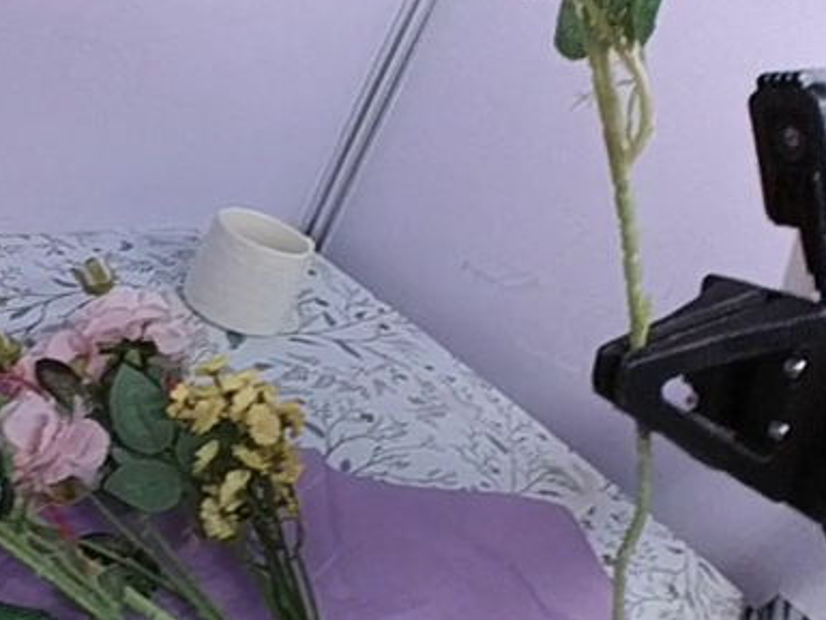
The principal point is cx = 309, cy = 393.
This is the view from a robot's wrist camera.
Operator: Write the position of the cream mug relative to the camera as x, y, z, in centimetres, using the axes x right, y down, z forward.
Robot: (-5.0, -10.7, 61.6)
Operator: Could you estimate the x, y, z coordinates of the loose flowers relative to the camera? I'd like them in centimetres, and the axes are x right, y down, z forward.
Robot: (-13.5, 2.5, 36.7)
